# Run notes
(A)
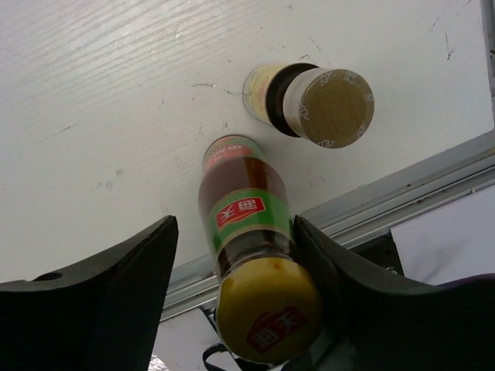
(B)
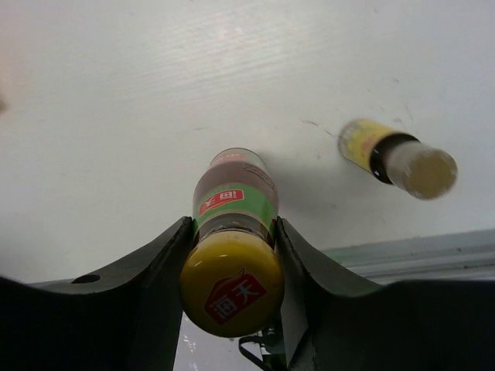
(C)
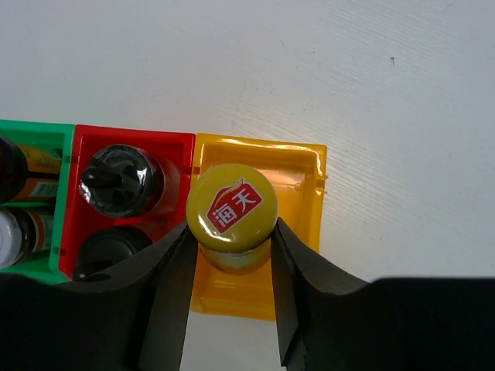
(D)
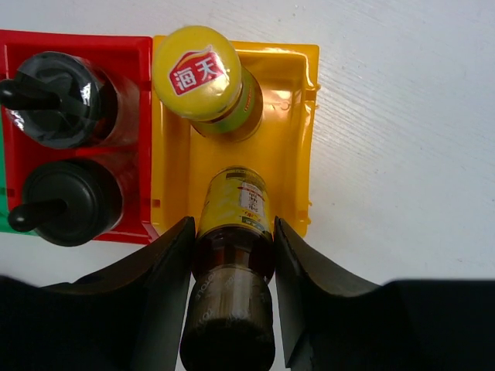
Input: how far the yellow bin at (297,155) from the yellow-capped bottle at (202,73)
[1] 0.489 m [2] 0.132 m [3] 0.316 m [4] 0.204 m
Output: 2
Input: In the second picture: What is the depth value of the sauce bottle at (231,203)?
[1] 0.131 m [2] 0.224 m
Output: 1
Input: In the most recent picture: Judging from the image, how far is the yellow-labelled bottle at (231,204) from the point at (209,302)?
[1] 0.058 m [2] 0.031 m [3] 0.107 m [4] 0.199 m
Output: 1
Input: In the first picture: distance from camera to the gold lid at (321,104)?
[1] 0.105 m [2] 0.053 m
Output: 1
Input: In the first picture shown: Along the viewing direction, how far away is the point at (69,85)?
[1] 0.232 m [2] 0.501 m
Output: 1
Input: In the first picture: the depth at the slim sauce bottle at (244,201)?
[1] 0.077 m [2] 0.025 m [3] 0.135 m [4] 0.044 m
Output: 3
